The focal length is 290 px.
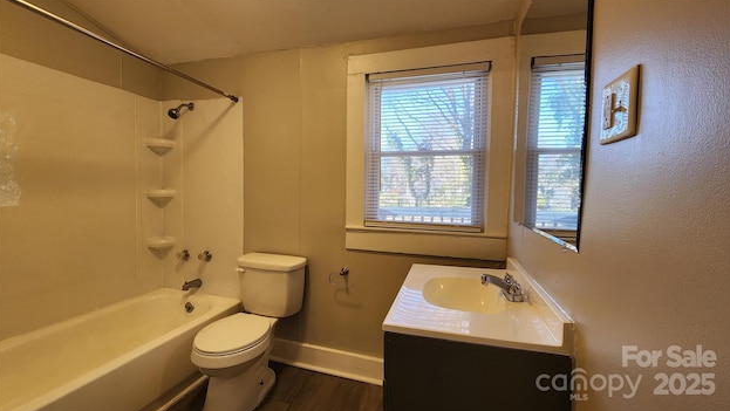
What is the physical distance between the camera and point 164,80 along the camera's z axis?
7.36ft

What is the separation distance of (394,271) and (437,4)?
1.51 meters

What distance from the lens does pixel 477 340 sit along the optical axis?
2.75 feet

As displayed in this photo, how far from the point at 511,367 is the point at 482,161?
43.4 inches

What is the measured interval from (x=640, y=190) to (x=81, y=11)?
2.88 metres

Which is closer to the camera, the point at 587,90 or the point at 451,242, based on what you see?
the point at 587,90

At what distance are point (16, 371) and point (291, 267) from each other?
56.0 inches

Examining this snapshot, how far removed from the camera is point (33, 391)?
1.48 metres

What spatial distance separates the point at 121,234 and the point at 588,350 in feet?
8.63

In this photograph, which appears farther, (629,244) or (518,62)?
(518,62)

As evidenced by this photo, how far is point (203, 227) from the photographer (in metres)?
2.17

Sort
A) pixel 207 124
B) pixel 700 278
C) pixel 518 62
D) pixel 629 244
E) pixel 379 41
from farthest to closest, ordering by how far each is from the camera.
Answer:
pixel 207 124
pixel 379 41
pixel 518 62
pixel 629 244
pixel 700 278

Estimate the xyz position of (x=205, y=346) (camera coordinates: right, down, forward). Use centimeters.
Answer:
(-81, 72, 147)

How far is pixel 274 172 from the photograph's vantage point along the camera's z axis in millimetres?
1979

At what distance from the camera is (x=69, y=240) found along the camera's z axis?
175cm

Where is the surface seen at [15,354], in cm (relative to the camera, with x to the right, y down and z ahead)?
(-179, 76, 149)

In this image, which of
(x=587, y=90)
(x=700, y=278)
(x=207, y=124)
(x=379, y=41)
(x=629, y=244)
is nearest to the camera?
(x=700, y=278)

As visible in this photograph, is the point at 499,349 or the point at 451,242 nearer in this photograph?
the point at 499,349

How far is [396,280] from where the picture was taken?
69.8 inches

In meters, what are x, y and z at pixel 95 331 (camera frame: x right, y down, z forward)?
(-1.69, 0.79, 1.81)

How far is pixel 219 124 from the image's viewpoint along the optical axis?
2.09 meters

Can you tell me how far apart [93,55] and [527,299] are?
282cm

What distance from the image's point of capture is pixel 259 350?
61.2 inches
